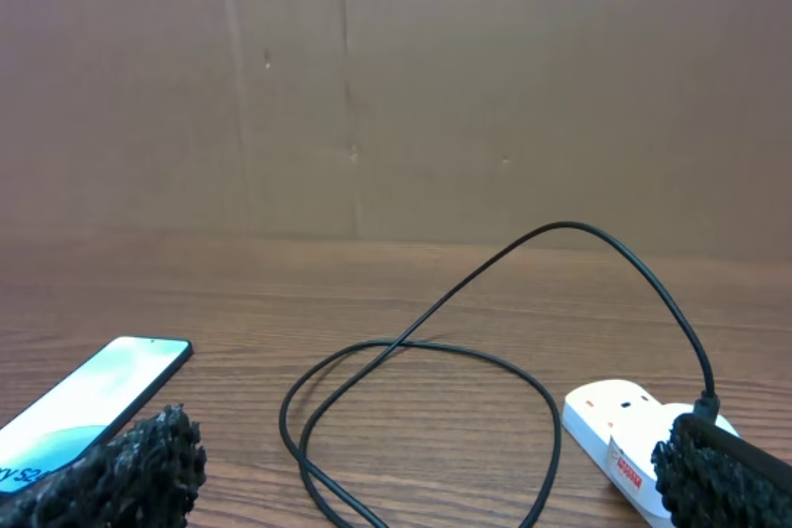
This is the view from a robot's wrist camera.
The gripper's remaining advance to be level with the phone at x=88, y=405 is 19.8 centimeters.
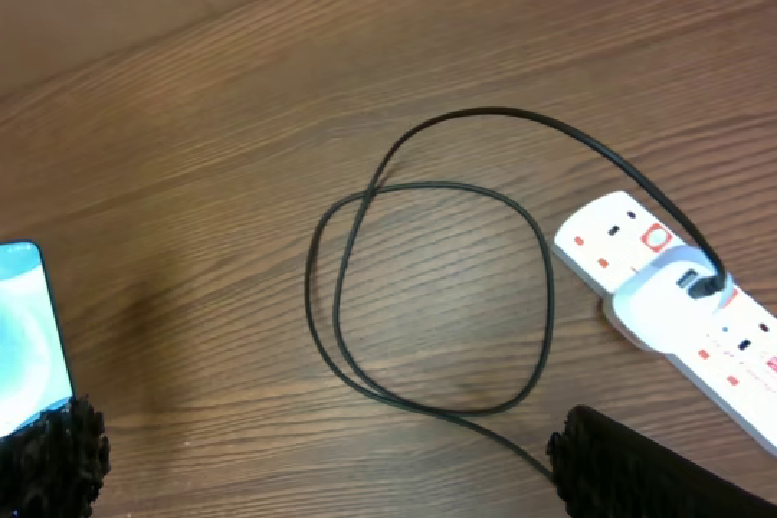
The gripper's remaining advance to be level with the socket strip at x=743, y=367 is 17.6 centimeters.
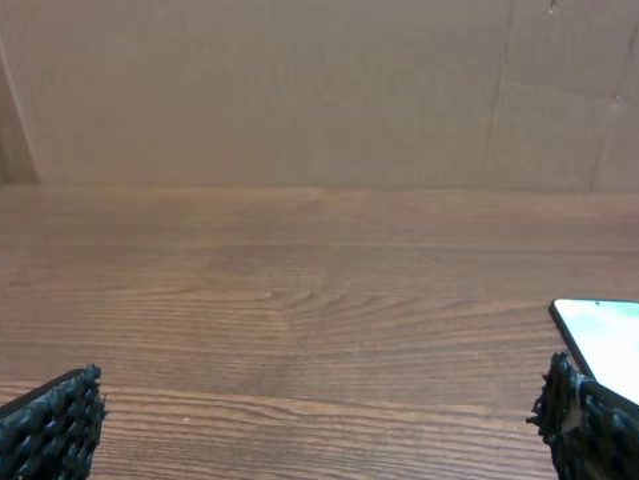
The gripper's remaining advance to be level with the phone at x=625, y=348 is 18.2 centimeters.
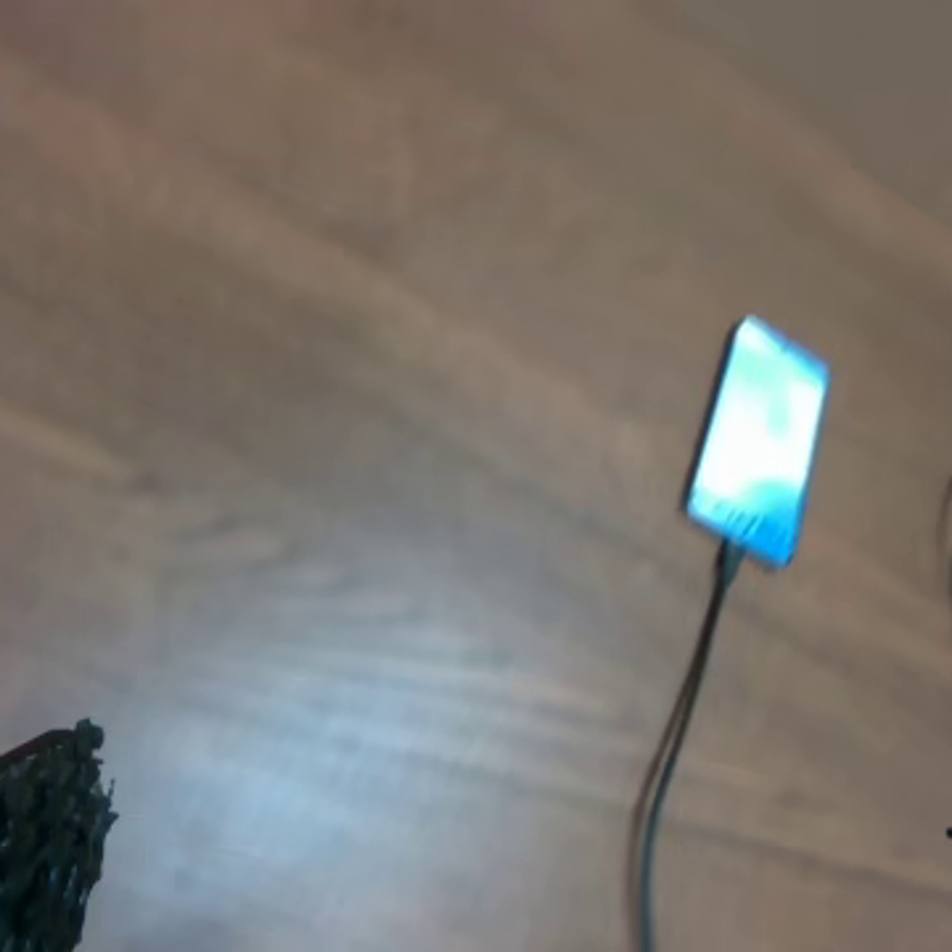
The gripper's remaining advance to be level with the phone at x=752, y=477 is 39.3 centimeters.
